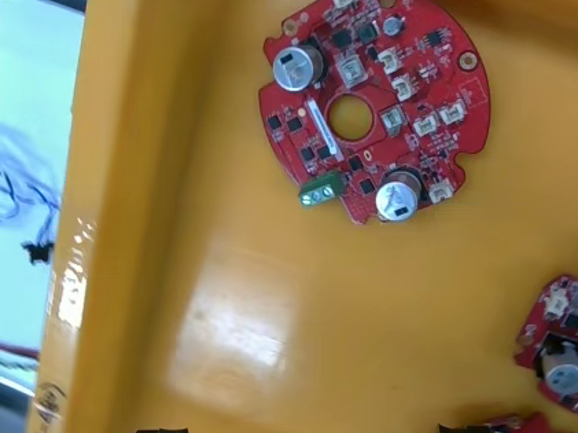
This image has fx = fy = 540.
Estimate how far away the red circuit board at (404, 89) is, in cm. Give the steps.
Physical size ~ 9.0 cm
Edge pixels: (268, 135), (482, 64)
Apparent size = sqrt((482 - 268)**2 + (135 - 64)**2) = 225 px
Distance from the camera = focal length * physical size / apparent size = 540 * 9.0 / 225 = 21.6 cm
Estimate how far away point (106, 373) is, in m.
0.243
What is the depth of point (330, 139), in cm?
22.2
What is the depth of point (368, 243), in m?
0.238
